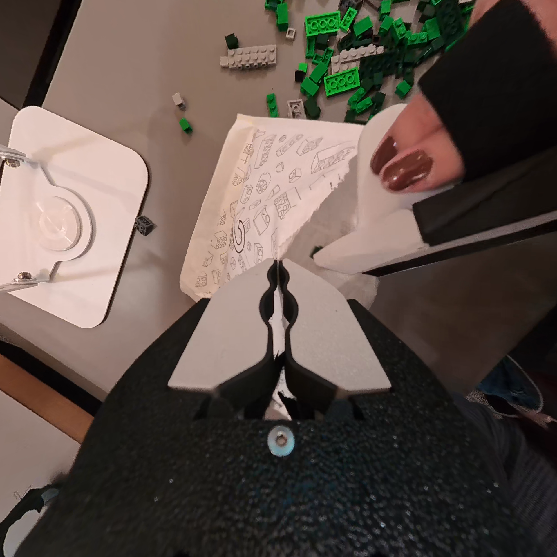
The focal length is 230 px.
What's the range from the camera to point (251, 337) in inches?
3.1
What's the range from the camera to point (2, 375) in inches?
11.1
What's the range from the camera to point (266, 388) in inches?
3.0
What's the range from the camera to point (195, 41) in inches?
9.3
